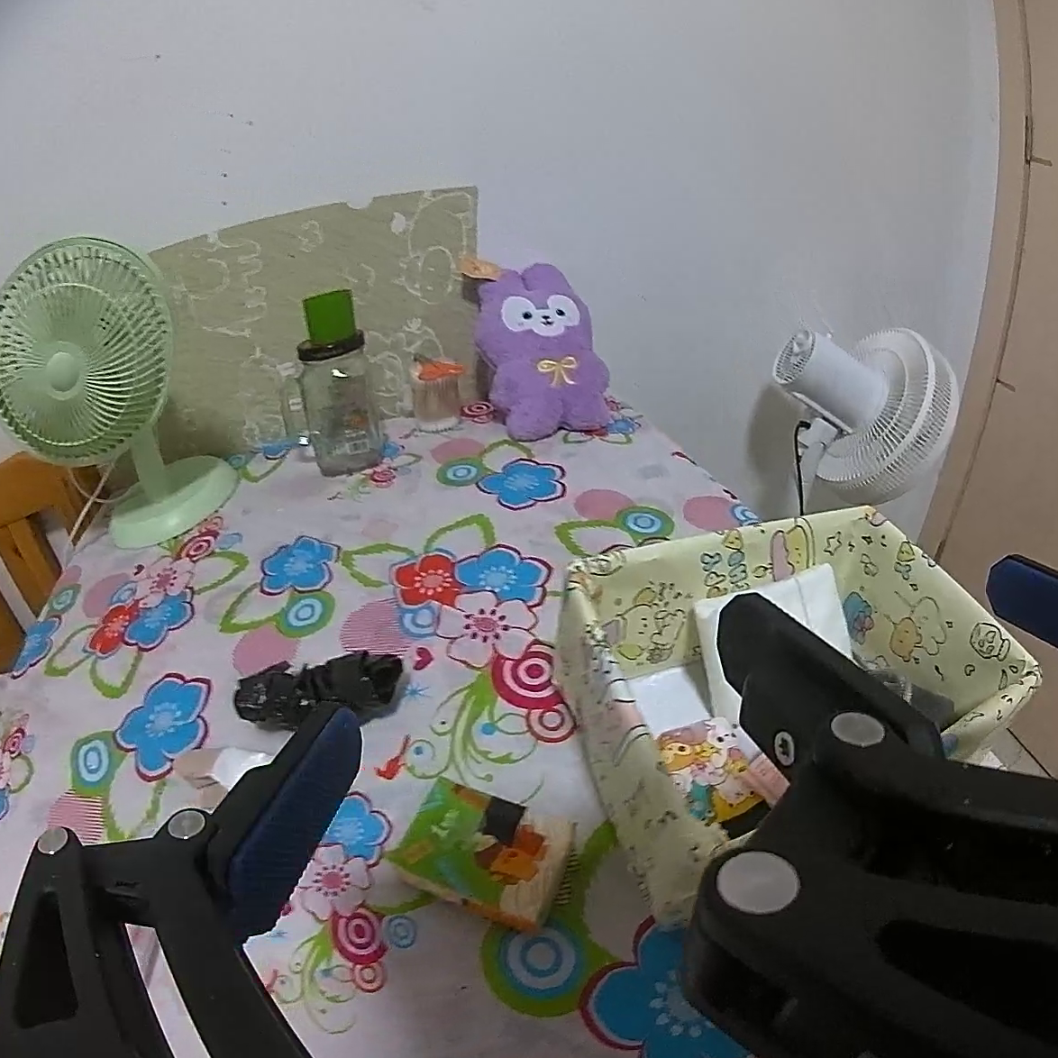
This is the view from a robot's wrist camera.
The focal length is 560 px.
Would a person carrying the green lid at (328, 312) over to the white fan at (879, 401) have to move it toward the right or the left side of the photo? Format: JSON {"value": "right"}
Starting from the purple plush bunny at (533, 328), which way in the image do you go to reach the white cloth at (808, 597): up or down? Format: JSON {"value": "down"}
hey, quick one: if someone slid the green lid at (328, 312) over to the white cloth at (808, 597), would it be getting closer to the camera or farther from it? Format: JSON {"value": "closer"}
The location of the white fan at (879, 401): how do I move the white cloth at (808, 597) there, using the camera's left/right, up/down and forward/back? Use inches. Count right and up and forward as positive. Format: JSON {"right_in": 11.8, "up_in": 9.4, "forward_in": 16.4}
